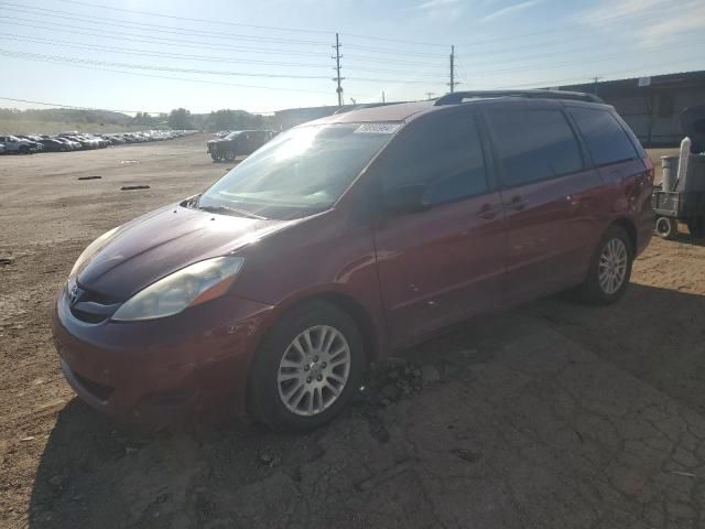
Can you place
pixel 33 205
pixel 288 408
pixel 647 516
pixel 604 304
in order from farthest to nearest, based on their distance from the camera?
pixel 33 205, pixel 604 304, pixel 288 408, pixel 647 516

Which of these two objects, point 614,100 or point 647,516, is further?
point 614,100

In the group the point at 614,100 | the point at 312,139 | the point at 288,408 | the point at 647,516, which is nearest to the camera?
the point at 647,516

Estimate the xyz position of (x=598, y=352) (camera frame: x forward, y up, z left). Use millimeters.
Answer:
(3816, -643, -1807)

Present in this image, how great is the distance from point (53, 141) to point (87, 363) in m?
60.5

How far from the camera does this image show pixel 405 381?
11.1 feet

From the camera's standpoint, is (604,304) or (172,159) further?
(172,159)

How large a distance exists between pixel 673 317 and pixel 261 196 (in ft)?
11.6

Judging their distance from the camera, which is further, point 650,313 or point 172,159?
point 172,159

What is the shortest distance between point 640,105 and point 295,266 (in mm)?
33329

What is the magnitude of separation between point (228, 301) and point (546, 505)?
1730 millimetres

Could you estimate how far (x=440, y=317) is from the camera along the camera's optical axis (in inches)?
134

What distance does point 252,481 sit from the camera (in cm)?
254

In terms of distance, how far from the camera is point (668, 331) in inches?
162

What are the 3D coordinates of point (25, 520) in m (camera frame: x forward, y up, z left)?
(2.33, -1.15, 1.47)

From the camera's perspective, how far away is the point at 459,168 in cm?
351

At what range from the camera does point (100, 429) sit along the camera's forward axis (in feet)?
9.89

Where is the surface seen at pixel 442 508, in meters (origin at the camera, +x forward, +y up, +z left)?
(2.31, -1.09, -0.40)

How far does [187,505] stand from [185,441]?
0.53m

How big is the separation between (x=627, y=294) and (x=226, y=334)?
13.5 ft

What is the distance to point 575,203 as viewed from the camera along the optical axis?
4.18m

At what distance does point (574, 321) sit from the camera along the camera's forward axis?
14.4 feet

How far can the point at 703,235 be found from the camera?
704 centimetres
